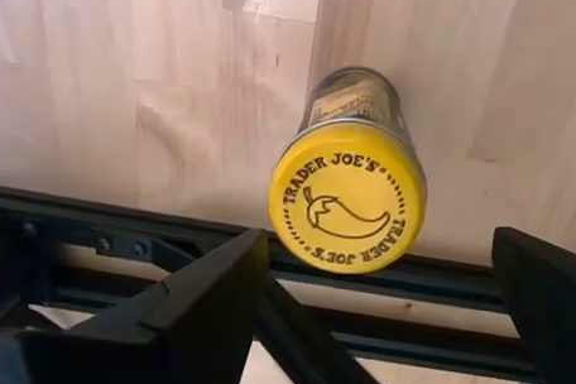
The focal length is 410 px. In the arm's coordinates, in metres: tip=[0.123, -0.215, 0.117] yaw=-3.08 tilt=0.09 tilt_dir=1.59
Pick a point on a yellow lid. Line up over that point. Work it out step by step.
Yellow lid: at (349, 190)
Where the gripper would land: (370, 217)
Error right in the image ≈ -0.006 m
Error up in the image ≈ 0.008 m
Image right, in the arm's axes = (cos(yaw), sin(yaw)) = (cos(-3.08), sin(-3.08)) = (-0.998, -0.062)
Image up, in the arm's axes = (-sin(yaw), cos(yaw)) = (0.062, -0.998)
Move = error right * image right + error up * image up = -0.006 * (-0.998, -0.062) + 0.008 * (0.062, -0.998) = (0.006, -0.008) m
Goal = tip + move = (0.123, -0.215) + (0.006, -0.008) = (0.129, -0.223) m
Length of the move = sqrt(0.006^2 + (-0.008)^2) = 0.010 m
Lined up before the move (within 0.02 m)? 0.010 < 0.02, so yes
